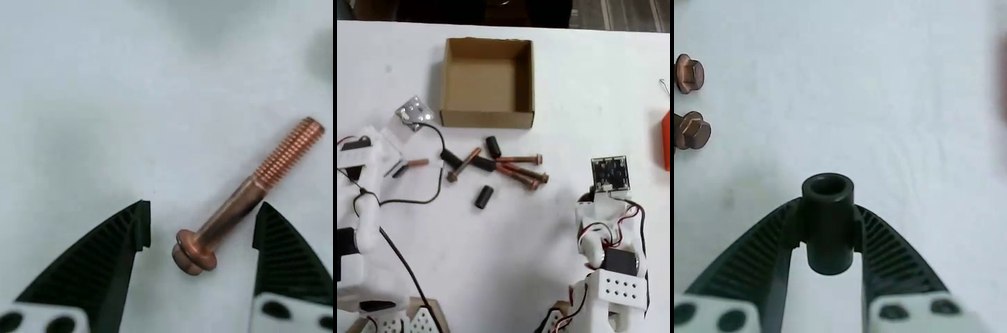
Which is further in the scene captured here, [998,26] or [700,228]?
[998,26]

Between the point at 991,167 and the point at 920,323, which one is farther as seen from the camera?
the point at 991,167

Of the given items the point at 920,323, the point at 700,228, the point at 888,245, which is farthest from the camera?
the point at 700,228

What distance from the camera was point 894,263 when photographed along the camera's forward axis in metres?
0.09

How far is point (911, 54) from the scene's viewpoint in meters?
0.21

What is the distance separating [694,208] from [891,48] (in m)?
0.16

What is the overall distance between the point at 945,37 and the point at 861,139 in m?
0.10

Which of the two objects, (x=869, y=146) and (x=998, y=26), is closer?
(x=869, y=146)

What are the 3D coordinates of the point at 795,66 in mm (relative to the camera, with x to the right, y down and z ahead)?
(-28, -61, 193)

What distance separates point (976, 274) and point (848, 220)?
0.319ft

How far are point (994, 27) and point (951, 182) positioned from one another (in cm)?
12.7

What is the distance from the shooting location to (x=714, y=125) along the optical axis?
17.4 centimetres

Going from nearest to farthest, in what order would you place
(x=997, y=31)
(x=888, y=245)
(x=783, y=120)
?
(x=888, y=245) → (x=783, y=120) → (x=997, y=31)

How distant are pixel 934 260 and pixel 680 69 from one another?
0.555ft

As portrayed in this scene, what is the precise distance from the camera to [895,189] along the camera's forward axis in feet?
0.59

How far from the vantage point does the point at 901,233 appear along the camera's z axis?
0.17 metres

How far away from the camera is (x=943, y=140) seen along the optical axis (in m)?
0.20

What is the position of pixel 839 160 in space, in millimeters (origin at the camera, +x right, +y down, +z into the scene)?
(0, -3, 180)

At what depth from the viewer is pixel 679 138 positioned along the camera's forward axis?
154 millimetres

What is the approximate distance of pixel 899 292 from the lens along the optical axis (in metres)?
0.08

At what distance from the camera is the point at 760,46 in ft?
0.63

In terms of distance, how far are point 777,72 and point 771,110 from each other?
0.03 meters

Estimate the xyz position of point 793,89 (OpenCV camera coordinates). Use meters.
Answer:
(-0.028, -0.047, 0.188)
